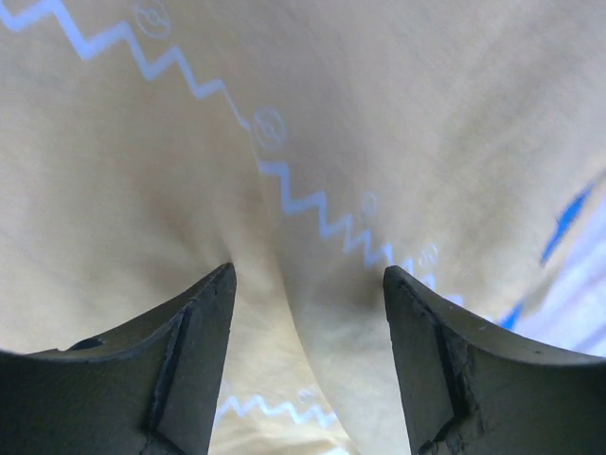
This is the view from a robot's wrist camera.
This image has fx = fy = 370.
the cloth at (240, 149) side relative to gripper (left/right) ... Left
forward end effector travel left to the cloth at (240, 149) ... 27 millimeters
